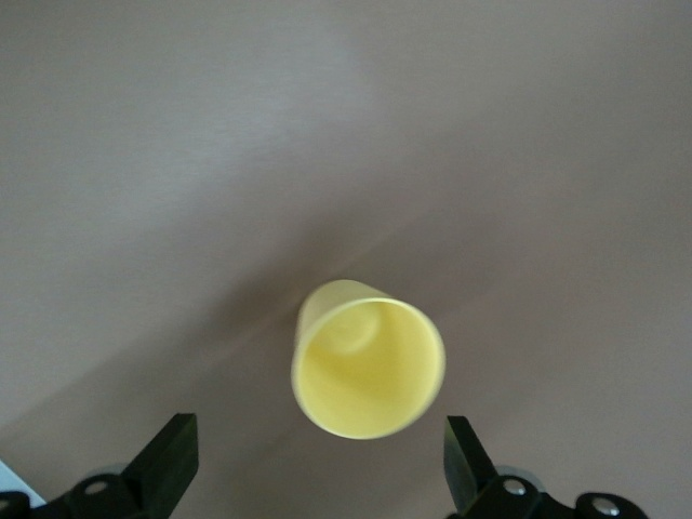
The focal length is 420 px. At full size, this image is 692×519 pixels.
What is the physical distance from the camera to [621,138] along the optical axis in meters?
0.31

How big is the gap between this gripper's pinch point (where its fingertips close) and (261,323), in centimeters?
13.2

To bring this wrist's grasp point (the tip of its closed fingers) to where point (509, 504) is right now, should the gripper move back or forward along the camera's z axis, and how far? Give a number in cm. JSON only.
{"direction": "back", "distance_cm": 6.7}

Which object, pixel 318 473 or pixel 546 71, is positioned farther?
pixel 318 473

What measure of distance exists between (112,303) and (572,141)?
0.33 meters

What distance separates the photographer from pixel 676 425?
38.4cm

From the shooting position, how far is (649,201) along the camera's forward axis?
0.33 metres

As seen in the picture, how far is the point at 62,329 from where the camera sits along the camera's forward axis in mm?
259

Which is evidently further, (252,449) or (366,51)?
(252,449)

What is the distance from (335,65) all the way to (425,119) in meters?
0.07

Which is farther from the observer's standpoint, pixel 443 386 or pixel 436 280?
pixel 443 386

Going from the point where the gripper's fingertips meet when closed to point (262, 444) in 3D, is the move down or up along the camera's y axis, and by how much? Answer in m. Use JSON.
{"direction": "down", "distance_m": 0.069}

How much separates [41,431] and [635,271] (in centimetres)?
45.0

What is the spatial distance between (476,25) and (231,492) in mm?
368

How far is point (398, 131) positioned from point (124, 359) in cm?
23.3

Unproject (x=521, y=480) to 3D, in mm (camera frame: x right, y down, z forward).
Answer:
(43, 54, 104)

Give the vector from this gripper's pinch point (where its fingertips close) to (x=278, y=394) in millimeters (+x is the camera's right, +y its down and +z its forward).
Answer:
(-40, 30, 133)

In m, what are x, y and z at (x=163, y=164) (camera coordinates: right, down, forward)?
(-0.112, -0.060, 0.251)

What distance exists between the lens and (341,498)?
32.7cm

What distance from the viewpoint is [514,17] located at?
10.87 inches

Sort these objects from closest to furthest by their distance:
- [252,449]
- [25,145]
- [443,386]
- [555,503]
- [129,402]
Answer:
[555,503], [25,145], [129,402], [252,449], [443,386]

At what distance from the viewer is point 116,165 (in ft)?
0.81

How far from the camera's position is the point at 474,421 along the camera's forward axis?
337 millimetres

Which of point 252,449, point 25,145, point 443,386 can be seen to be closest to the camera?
point 25,145

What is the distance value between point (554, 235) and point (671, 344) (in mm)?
164

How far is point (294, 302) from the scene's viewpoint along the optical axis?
0.939ft

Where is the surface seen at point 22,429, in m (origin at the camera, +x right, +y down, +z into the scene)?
(-0.210, 0.106, 0.266)
